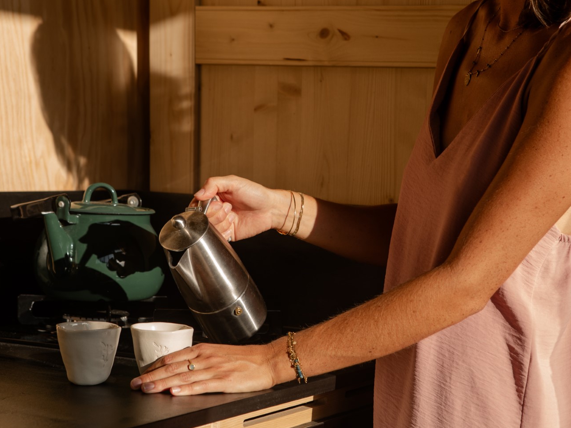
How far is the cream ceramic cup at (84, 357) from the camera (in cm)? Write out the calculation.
Opposite edges: (56, 329), (121, 329)
Actual span ≈ 10.3 cm
Apparent span = 121 - 56 = 65 px
Focal length ≈ 680 px
Depth = focal length × actual span / apparent span = 680 × 10.3 / 65 = 107.8 cm
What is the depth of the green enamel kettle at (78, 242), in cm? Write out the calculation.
Opposite edges: (11, 212), (154, 212)
Actual span ≈ 30.9 cm
Apparent span = 154 - 11 = 143 px
Depth = focal length × actual span / apparent span = 680 × 30.9 / 143 = 146.9 cm
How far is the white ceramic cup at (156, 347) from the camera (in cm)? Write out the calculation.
Opposite edges: (133, 344), (192, 344)
Actual span ≈ 9.3 cm
Apparent span = 192 - 133 = 59 px
Depth = focal length × actual span / apparent span = 680 × 9.3 / 59 = 107.2 cm
